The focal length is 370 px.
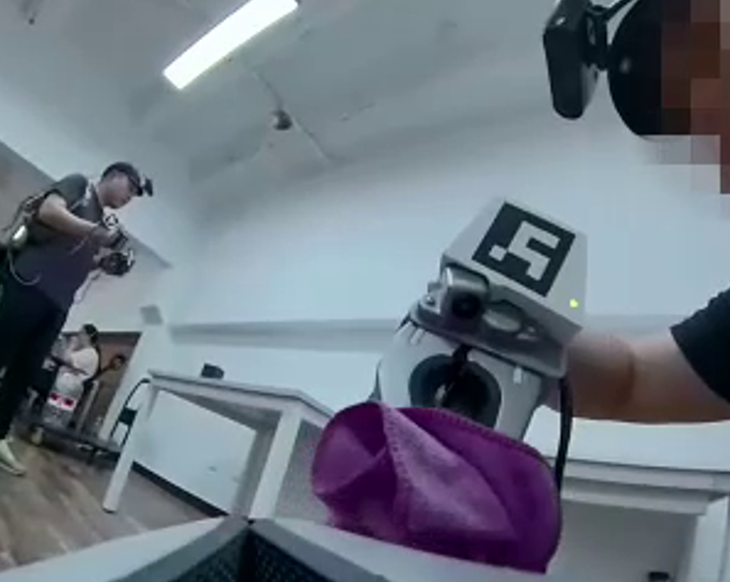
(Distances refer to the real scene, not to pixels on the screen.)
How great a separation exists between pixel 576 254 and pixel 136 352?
4.08m

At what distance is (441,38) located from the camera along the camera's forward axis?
244.5cm

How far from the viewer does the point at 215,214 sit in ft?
13.24

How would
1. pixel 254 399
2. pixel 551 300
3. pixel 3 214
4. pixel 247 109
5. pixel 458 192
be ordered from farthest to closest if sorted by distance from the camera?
1. pixel 3 214
2. pixel 247 109
3. pixel 458 192
4. pixel 254 399
5. pixel 551 300

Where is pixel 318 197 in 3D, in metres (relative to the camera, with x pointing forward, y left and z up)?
(3.207, 0.376, 0.807)

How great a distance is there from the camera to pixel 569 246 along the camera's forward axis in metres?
0.24

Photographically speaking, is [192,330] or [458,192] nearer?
[458,192]

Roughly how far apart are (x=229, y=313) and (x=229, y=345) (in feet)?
0.90

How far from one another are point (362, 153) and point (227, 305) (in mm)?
1766

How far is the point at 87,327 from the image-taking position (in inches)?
118.90

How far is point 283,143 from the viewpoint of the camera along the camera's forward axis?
3246 mm

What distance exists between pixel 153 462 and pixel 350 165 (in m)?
3.12

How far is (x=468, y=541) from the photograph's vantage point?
12.3 cm

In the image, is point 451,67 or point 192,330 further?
point 192,330

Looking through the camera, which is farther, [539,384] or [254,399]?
[254,399]

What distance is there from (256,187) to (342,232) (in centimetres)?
143.5

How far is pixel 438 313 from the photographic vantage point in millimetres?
235

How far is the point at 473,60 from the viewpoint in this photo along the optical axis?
2.51m

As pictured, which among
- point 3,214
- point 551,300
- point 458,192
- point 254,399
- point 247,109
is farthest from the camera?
point 3,214

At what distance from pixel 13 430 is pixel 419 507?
3119 millimetres

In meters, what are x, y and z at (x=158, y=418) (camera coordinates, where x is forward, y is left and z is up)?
(2.868, 1.823, -1.159)

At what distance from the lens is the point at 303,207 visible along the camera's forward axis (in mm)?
3236

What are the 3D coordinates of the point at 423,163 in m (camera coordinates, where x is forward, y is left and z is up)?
(2.825, -0.454, 0.936)
